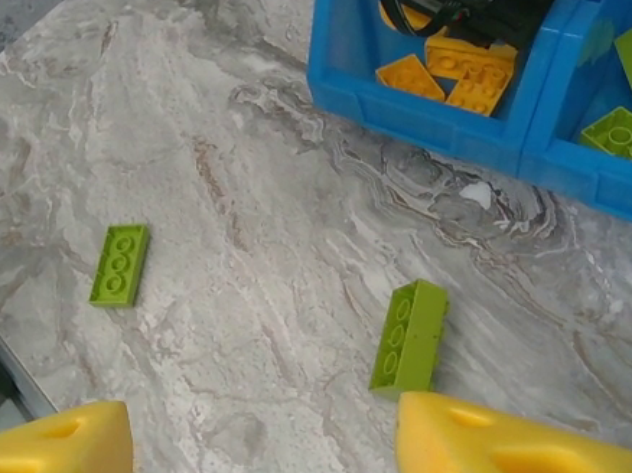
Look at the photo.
A stop to keep the long green lego @ (406, 359) from being shoved away by the gripper should go on which side of the long green lego @ (406, 359), right or left, in the camera's view? Format: JSON
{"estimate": "right"}
Which vertical edge of the frame is the closest one to the small green brick @ (120, 266), right or left? Format: JSON
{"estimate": "left"}
Would a sideways shift to the camera's left take the gripper toward or away from the small green brick @ (120, 266)? Format: JSON
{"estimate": "toward"}
